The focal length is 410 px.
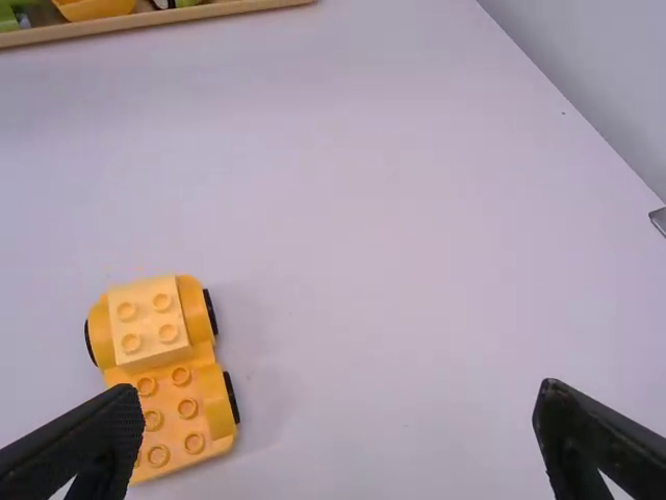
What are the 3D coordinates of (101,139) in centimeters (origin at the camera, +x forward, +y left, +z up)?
(28.9, 16.7, 8.3)

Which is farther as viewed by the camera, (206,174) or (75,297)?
(206,174)

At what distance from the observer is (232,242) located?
0.868 feet

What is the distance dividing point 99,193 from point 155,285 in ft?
0.359

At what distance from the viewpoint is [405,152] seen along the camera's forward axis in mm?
332

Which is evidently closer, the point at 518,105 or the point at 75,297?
the point at 75,297

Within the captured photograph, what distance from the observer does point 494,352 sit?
25.5cm

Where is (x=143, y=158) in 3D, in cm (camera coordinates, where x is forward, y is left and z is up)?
(28.7, 13.5, 6.8)

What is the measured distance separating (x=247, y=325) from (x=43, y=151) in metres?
0.189

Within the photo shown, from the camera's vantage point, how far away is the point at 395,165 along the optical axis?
1.062 ft

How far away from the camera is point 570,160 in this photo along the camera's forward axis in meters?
0.364

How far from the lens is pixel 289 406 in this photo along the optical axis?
0.719 ft

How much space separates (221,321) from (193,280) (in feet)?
0.104

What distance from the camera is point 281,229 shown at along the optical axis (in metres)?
0.275

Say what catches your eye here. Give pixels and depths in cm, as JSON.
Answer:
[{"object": "pale yellow block", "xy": [149, 320], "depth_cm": 19.1}]

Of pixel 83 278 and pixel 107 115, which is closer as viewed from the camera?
pixel 83 278

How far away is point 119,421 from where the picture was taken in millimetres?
86

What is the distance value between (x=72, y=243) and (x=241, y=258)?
4.02 inches
